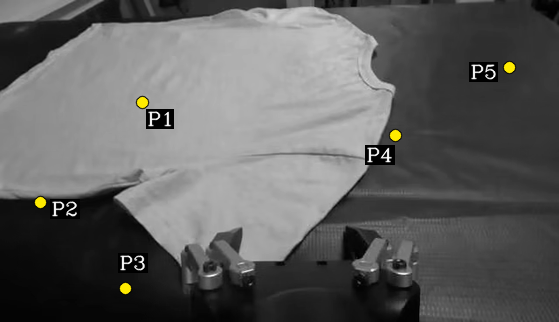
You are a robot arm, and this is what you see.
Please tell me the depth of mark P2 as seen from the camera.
It's 29.2 centimeters away.
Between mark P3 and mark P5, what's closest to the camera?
Mark P3 is nearer.
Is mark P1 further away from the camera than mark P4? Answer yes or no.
yes
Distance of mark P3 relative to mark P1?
It comes to 26.5 centimeters.
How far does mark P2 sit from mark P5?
Around 58.3 centimeters.
